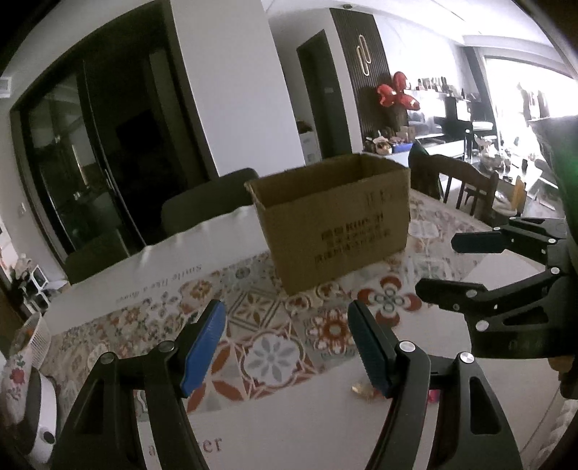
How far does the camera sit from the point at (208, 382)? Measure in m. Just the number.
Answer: 0.238
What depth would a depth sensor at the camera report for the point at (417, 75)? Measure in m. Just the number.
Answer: 1.964
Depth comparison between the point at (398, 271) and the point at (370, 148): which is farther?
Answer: point at (370, 148)
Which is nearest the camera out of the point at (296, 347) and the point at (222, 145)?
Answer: point at (296, 347)
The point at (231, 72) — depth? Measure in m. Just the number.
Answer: 1.025
